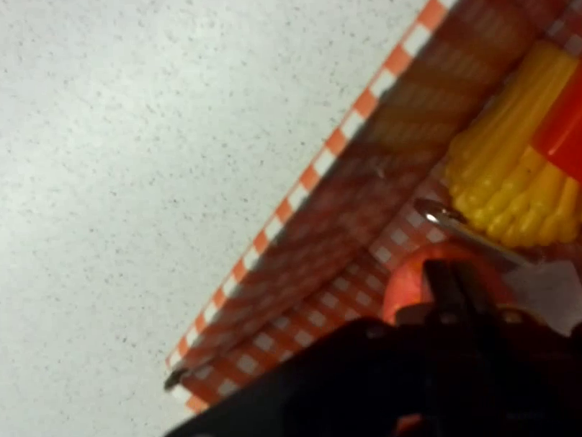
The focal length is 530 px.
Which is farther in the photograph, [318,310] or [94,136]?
[94,136]

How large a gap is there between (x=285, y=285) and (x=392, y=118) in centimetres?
6.5

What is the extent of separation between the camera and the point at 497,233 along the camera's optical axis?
0.567 feet

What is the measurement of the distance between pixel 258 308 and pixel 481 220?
0.263 feet

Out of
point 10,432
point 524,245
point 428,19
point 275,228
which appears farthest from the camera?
point 10,432

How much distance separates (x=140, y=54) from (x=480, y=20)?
0.165 meters

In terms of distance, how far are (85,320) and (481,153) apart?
0.235 metres

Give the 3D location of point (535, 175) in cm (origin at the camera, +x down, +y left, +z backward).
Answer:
(-1.4, -7.8, -16.2)

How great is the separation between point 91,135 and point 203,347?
0.150 meters

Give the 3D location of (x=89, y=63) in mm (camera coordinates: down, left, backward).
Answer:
(-68, 88, -245)

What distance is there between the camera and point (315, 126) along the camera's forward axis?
0.217 metres

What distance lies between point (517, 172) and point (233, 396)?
0.115 meters

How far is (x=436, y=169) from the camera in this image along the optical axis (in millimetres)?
196

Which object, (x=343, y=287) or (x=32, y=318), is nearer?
(x=343, y=287)

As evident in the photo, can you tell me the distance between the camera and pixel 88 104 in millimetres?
254

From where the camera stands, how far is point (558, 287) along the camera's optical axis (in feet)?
0.610

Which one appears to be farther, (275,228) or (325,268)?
(325,268)

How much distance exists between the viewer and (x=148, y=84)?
23.9 centimetres

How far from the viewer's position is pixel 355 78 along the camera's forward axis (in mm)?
205

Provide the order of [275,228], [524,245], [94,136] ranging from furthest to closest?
[94,136] → [524,245] → [275,228]

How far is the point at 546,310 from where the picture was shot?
0.613 ft

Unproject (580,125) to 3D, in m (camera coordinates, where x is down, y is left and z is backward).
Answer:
(-0.025, -0.078, -0.136)

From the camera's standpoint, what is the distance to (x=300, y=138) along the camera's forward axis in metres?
0.222
